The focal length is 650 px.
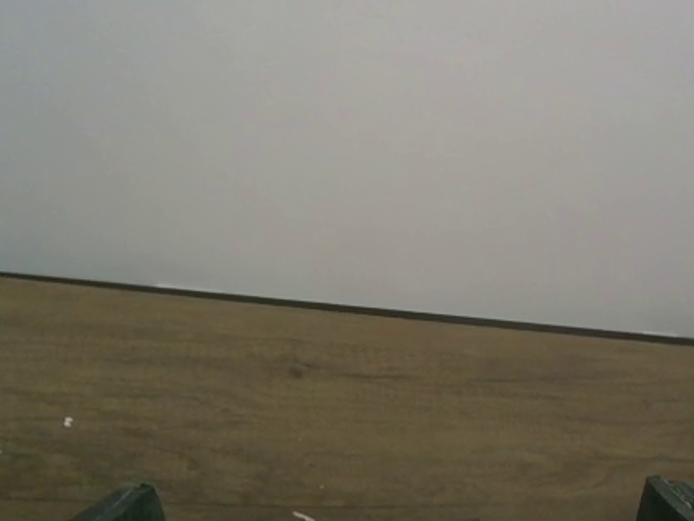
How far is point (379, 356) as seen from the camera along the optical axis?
59.3cm

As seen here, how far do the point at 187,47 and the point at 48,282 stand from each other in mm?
247

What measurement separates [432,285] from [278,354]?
0.190 m

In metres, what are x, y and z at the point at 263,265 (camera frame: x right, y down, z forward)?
(-0.081, 0.005, 0.645)

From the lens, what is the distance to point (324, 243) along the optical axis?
2.092ft

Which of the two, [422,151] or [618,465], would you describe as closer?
[618,465]

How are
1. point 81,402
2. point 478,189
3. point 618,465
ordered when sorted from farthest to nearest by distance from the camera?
1. point 478,189
2. point 618,465
3. point 81,402

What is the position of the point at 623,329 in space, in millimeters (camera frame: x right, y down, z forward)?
(323, 81, 729)

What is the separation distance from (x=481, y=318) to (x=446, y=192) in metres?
0.162

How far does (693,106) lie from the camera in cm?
58.8

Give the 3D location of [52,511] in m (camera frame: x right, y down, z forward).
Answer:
(-0.183, 0.157, 0.409)

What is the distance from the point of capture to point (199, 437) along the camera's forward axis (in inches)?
18.86

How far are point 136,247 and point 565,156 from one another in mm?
415

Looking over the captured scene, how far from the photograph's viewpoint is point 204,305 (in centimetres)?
61.1

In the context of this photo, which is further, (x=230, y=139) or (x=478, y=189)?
(x=478, y=189)

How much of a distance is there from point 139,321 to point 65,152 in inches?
6.14

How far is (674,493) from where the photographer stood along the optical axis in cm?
8.0

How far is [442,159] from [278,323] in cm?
21.5

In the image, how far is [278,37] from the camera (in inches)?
20.97

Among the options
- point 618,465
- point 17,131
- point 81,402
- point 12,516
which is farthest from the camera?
point 17,131

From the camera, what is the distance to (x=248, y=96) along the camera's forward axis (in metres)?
0.557

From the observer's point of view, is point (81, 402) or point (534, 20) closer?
point (81, 402)

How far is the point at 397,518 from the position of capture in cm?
44.5
